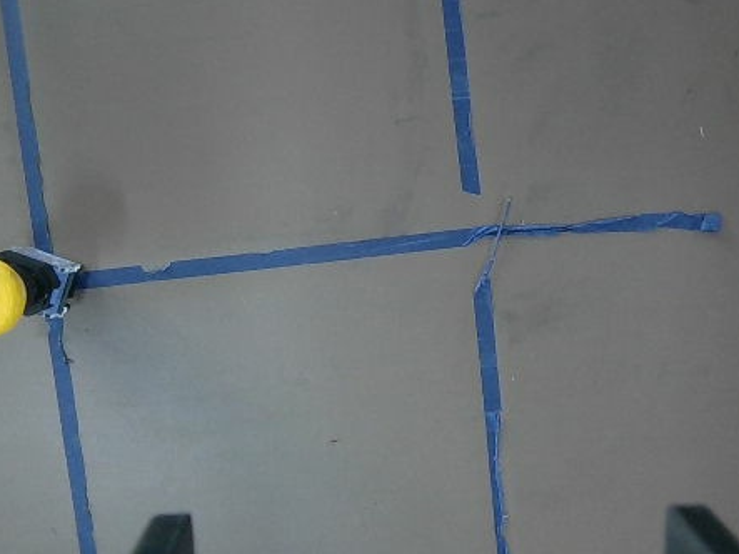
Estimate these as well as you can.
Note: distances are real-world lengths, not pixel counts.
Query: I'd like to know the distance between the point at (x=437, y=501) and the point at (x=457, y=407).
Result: about 56 mm
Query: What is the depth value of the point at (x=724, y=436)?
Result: about 443 mm
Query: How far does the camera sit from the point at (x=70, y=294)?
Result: about 439 mm
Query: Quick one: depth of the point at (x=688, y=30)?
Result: about 415 mm
